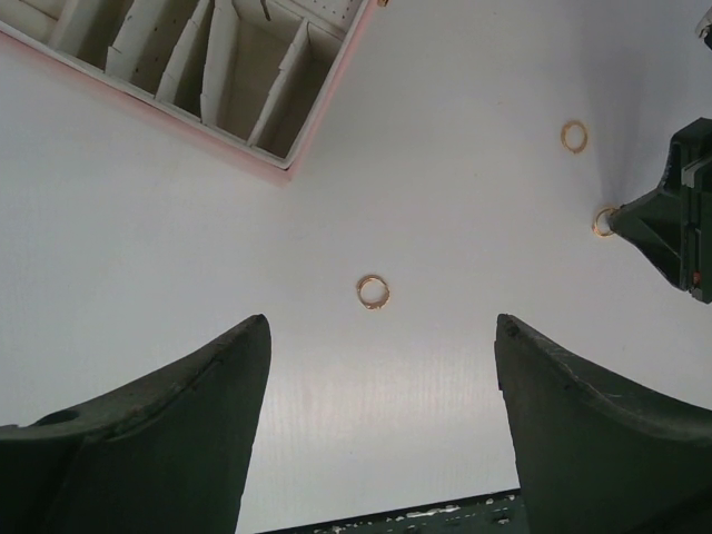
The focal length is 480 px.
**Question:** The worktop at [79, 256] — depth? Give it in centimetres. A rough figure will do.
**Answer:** 27 centimetres

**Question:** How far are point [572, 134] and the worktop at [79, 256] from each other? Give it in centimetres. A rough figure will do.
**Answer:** 32 centimetres

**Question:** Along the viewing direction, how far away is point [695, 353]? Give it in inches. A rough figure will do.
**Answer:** 15 inches

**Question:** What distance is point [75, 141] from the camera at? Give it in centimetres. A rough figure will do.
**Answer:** 27 centimetres

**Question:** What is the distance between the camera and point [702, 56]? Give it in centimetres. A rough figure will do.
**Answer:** 34 centimetres

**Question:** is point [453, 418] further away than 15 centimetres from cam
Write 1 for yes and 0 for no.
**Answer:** 1

